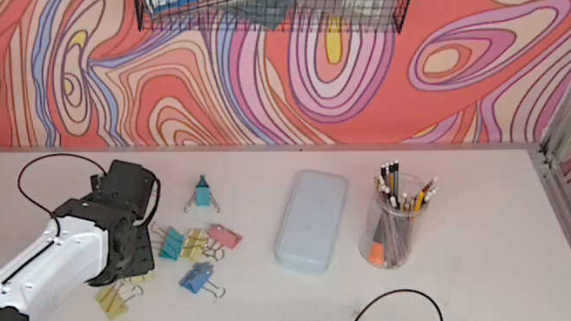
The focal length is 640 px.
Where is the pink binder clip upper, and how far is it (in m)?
(228, 239), 1.079 m
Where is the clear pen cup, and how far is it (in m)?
(397, 203), 0.933 m
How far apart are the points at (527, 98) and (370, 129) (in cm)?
29.2
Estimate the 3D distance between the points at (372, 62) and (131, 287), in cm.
57.6
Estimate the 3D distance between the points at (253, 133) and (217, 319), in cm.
40.5
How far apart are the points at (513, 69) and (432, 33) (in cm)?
17.7
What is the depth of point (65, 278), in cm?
61.0
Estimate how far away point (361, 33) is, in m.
1.088
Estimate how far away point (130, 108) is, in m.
1.193
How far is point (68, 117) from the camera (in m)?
1.210
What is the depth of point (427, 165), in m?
1.238
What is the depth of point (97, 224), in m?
0.672
